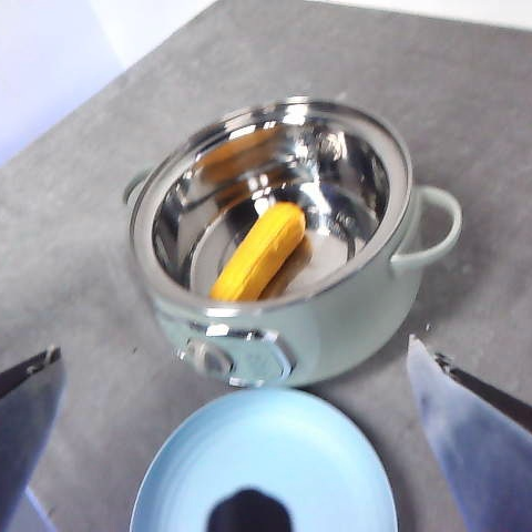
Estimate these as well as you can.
The in-plane displacement between the gripper axis and the plate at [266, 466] amounts to 2.1 centimetres to the right and 22.4 centimetres down.
The distance between the camera and the corn comes out to 44.2 centimetres.
The steamer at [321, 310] is located 22.1 centimetres from the end effector's fingertips.
The off-center distance of the corn from the gripper centerline is 1.8 centimetres to the right.
For the fingertips to be even with the plate, the arm must advance 20.1 centimetres.
